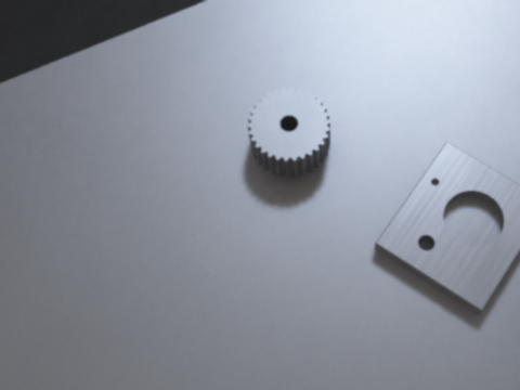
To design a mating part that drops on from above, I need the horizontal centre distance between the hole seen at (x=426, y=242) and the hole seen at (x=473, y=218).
2.8 cm.
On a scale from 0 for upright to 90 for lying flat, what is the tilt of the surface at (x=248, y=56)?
90 deg.
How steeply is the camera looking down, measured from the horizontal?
66 deg.
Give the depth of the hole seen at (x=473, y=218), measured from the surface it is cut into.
0.8 cm.
